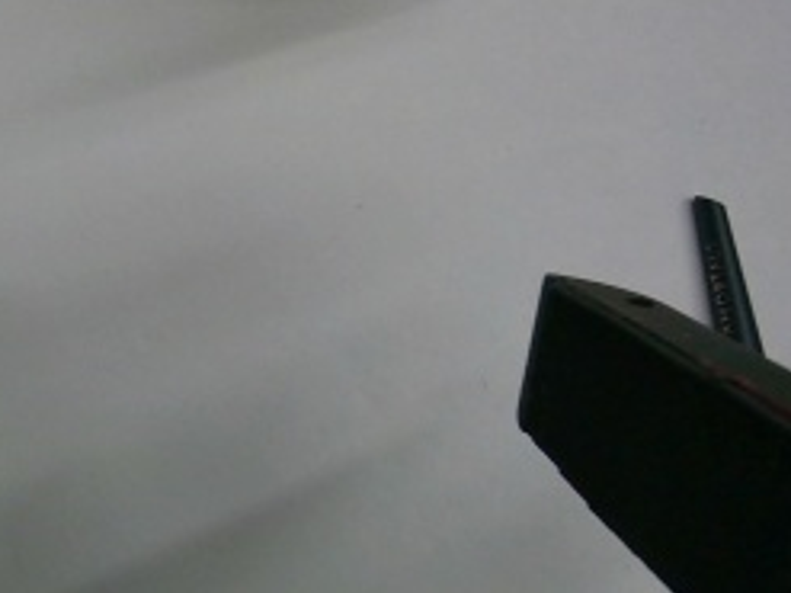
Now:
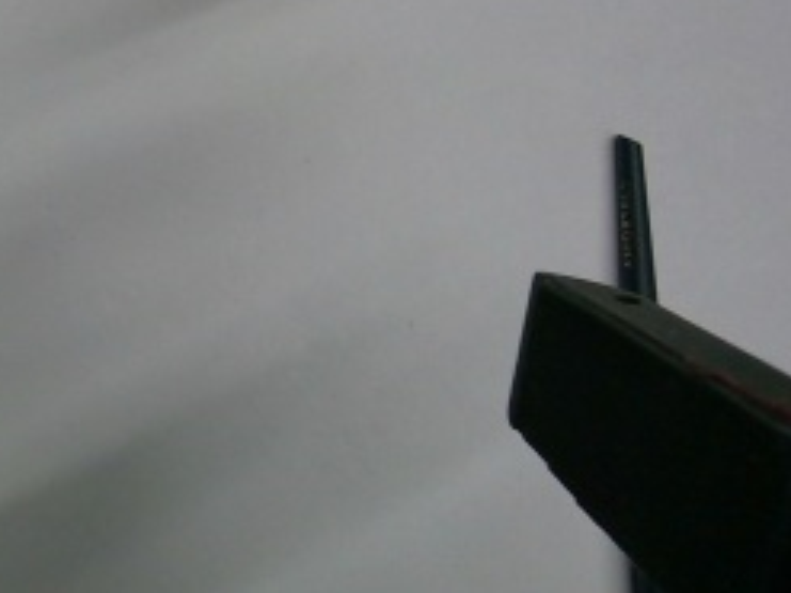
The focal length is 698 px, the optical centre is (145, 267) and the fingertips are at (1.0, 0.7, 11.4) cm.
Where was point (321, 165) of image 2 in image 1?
[374, 211]
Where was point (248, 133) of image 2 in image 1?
[293, 176]
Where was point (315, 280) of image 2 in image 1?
[371, 328]
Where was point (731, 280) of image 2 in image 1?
out of view
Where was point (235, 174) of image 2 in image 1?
[280, 216]
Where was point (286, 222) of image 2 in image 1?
[337, 267]
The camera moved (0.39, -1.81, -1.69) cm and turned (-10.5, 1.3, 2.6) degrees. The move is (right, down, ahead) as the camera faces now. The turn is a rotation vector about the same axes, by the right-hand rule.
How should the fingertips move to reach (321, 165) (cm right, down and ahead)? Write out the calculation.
Same point in image 1: (374, 211)
Lens distortion: small
With the camera's turn undone = (374, 211) rotated by (10.5, -1.3, -2.6) degrees = (358, 69)
Parallax in y = 69 - 165 = -96 px
Pixels from centre = 69 - 267 = -198 px
Depth = (focal length · move down - pixels from centre · move ahead) / parallax = (698 · (-1.81) - (-198) · (-1.69)) / (-96) = (-1263.38 - 334.62) / (-96) = -1598 / (-96) = 16.6 cm
Right of the camera = (x - centre x) · depth / focal length = (321 - 145) · 16.6 / 698 = 4.2 cm
Down from the camera = (y - centre y) · depth / focal length = (165 - 267) · 16.6 / 698 = -2.4 cm
From the fingertips = (right, down, depth) - fingertips = (4.2, -2.4, 16.6) - (1.0, 0.7, 11.4) = (3.2, -3.1, 5.2) cm
Between the fingers? no
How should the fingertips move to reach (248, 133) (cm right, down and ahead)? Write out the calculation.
Same point in image 1: (293, 176)
Lens distortion: small
With the camera's turn undone = (293, 176) rotated by (10.5, -1.3, -2.6) degrees = (275, 35)
Parallax in y = 35 - 133 = -98 px
Pixels from centre = 35 - 267 = -232 px
Depth = (focal length · move down - pixels from centre · move ahead) / parallax = (698 · (-1.81) - (-232) · (-1.69)) / (-98) = (-1263.38 - 392.08) / (-98) = -1655.46 / (-98) = 16.9 cm
Right of the camera = (x - centre x) · depth / focal length = (248 - 145) · 16.9 / 698 = 2.5 cm
Down from the camera = (y - centre y) · depth / focal length = (133 - 267) · 16.9 / 698 = -3.2 cm
From the fingertips = (right, down, depth) - fingertips = (2.5, -3.2, 16.9) - (1.0, 0.7, 11.4) = (1.5, -3.9, 5.5) cm
Between the fingers? no
